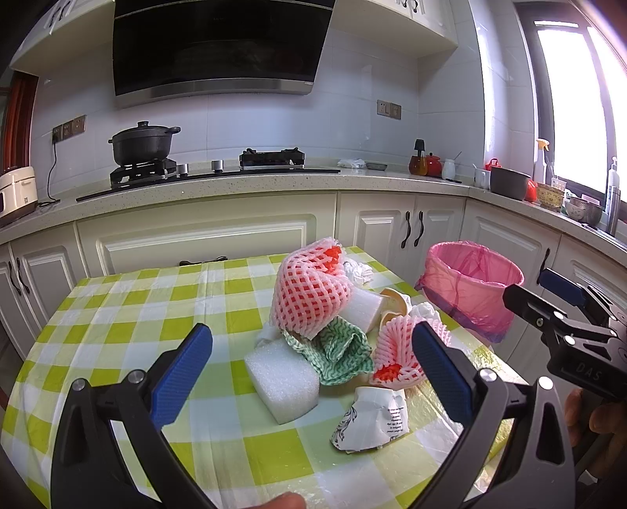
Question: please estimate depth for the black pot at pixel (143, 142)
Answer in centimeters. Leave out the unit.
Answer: 56.5

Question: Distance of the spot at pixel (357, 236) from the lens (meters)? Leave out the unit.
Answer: 0.723

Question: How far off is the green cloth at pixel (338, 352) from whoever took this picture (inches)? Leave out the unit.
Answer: 9.7

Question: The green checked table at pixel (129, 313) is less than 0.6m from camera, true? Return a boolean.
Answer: True

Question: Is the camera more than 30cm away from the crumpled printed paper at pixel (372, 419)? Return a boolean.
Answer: False

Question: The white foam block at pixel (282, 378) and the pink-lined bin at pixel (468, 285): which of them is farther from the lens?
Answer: pink-lined bin

